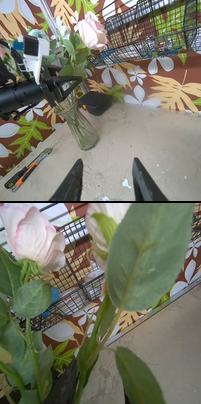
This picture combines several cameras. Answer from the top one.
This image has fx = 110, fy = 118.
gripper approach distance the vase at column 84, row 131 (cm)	29.1
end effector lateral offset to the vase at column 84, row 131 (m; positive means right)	-0.094
